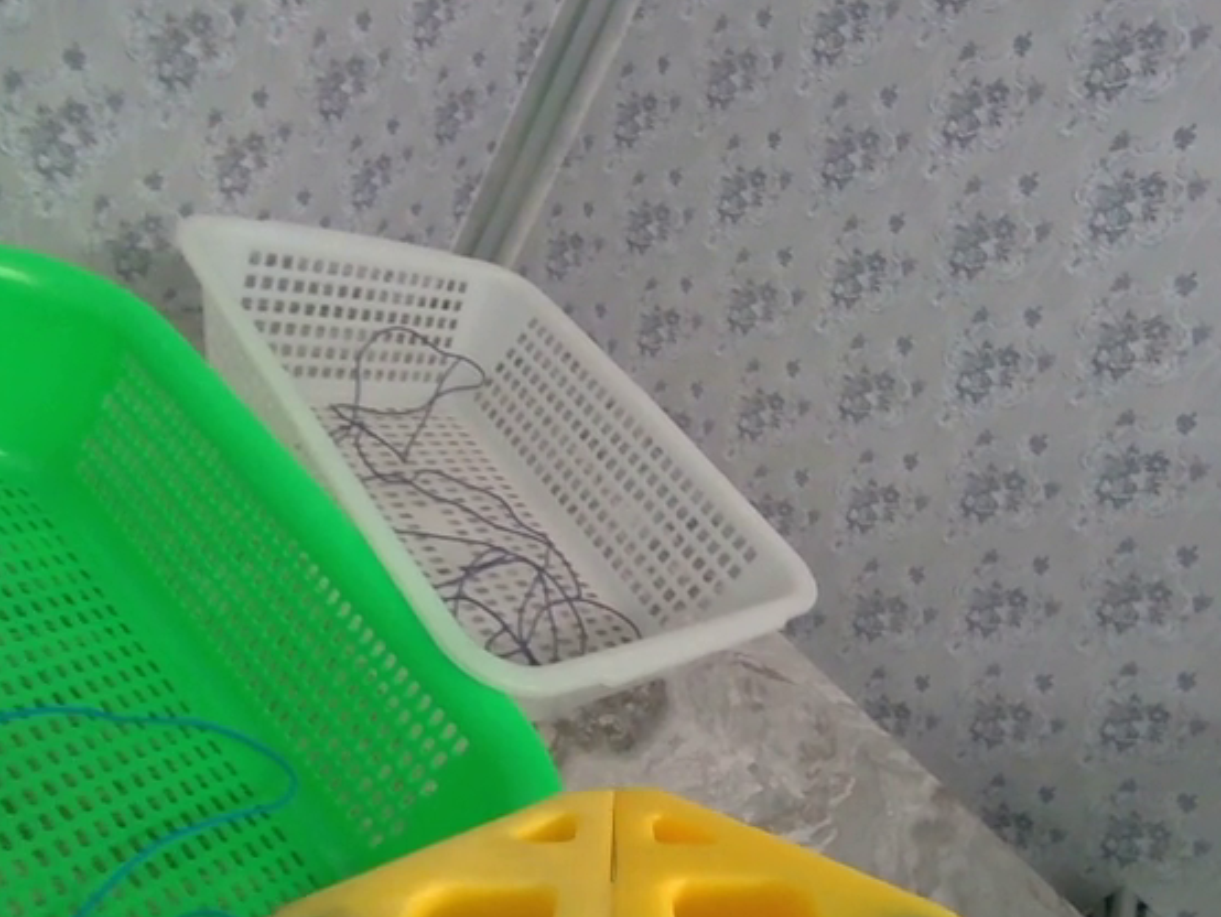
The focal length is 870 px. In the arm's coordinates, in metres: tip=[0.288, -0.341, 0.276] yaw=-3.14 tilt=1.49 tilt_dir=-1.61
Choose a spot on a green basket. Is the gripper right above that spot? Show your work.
Green basket: pixel (214, 578)
Going straight down, the gripper lands: below the image
Error right in the image ≈ -0.088 m
Error up in the image ≈ 0.240 m
Image right, in the arm's axes = (cos(yaw), sin(yaw)) = (cos(-3.14), sin(-3.14)) = (-1.000, -0.002)
Image up, in the arm's axes = (-sin(yaw), cos(yaw)) = (0.002, -1.000)
Move = error right × image right + error up × image up = -0.088 × (-1.000, -0.002) + 0.240 × (0.002, -1.000) = (0.088, -0.240) m
Target = tip + move = (0.288, -0.341) + (0.088, -0.240) = (0.376, -0.581) m
Length of the move = √(0.088² + (-0.240)²) = 0.256 m
Lined up (within 0.02 m)? 0.256 ≥ 0.02, so no
